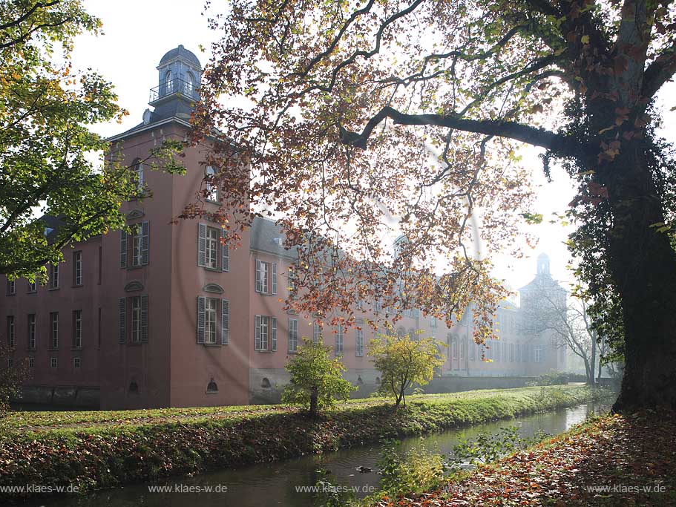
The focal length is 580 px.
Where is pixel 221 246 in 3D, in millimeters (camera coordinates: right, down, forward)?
(-4968, -285, 24762)

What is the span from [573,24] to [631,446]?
681 cm

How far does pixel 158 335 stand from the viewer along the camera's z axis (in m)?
22.7

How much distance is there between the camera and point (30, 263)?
13.8 meters

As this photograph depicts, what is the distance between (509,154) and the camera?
1386 cm

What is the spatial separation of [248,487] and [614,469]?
24.3 ft

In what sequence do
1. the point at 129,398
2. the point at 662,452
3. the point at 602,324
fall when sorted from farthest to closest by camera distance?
the point at 129,398 → the point at 602,324 → the point at 662,452

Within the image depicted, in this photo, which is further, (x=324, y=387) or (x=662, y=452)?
(x=324, y=387)

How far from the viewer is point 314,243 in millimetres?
12172

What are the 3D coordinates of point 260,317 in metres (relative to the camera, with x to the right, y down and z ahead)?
(-3.80, 3.14, 28.58)

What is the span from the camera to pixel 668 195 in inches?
394

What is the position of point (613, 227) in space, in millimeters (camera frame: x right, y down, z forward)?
(4831, -456, 10199)

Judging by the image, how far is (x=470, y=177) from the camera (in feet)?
44.2

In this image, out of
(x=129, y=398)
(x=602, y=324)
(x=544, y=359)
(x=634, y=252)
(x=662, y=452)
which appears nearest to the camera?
(x=662, y=452)

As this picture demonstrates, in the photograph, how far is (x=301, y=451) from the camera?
15874 mm

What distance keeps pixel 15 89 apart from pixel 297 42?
670cm

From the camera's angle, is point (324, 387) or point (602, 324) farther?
point (324, 387)

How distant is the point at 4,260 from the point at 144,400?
10453 millimetres

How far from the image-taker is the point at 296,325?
105ft

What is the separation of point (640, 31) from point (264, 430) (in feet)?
43.1

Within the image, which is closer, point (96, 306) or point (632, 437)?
point (632, 437)

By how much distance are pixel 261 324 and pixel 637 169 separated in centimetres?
2124

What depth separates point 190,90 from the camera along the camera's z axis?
88.0 ft
